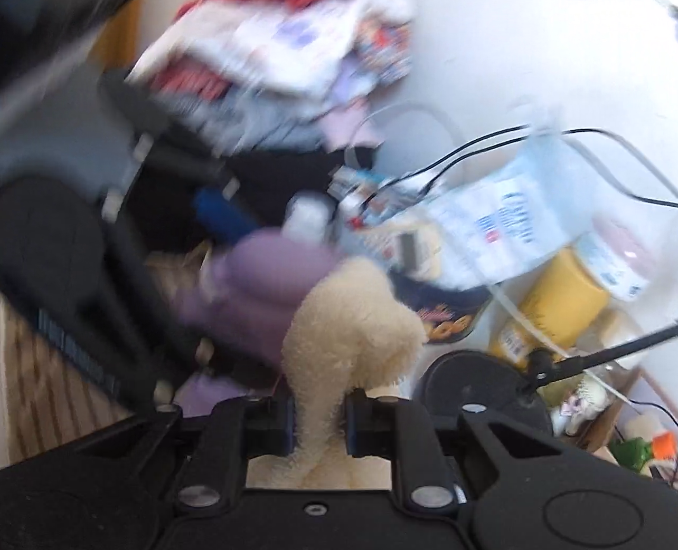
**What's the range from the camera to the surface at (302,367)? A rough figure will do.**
11cm.

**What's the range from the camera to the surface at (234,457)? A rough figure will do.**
6cm.

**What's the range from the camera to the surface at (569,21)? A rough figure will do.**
36cm.

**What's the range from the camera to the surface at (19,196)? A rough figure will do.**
9cm.

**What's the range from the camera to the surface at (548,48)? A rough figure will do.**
40cm.

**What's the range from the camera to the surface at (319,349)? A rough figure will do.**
11cm.

